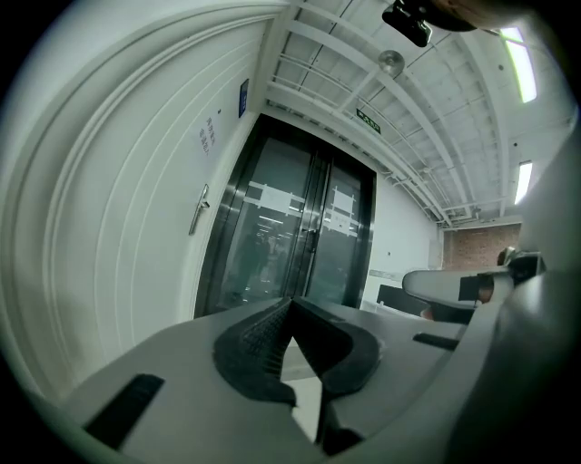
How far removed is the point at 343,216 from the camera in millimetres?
1705

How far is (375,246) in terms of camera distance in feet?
5.57

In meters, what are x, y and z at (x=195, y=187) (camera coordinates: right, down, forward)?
(-0.514, -0.240, 0.640)

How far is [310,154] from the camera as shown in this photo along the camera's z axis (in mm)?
1630

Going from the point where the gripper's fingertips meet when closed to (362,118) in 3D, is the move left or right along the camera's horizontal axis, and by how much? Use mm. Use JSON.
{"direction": "right", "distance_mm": 640}

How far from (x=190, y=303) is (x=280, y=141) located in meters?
1.90

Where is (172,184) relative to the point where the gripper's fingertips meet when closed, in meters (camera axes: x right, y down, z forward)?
(-0.469, -0.236, 0.311)

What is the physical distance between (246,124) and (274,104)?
832 millimetres

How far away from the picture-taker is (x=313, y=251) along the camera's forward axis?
1.48 m

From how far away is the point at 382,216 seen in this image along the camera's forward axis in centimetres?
180.2

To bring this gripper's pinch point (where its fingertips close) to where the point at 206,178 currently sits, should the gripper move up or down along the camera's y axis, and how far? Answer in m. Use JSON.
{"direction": "up", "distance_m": 0.377}

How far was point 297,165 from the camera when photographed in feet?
5.09

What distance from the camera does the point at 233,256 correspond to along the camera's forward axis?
1.25 metres

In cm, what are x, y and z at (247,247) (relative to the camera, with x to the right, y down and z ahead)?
(-41.8, 16.5, 129.8)

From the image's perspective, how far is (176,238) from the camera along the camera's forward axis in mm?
574

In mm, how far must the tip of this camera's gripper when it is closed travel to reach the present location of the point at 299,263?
1371

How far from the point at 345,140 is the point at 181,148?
2048 millimetres

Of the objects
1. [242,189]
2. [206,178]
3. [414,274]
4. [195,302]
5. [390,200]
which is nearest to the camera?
[414,274]

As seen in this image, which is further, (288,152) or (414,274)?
(288,152)

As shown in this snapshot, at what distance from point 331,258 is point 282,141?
1563mm

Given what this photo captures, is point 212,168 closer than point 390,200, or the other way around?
point 212,168

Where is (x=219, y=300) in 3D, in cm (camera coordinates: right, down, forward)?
(-68.7, 67.5, 115.7)

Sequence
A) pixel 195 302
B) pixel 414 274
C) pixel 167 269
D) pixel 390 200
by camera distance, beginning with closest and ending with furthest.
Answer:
1. pixel 414 274
2. pixel 167 269
3. pixel 195 302
4. pixel 390 200

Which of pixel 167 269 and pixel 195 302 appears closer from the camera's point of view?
pixel 167 269

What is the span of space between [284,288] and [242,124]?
1609 mm

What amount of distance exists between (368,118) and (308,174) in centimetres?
88.8

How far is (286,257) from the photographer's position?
1.41 metres
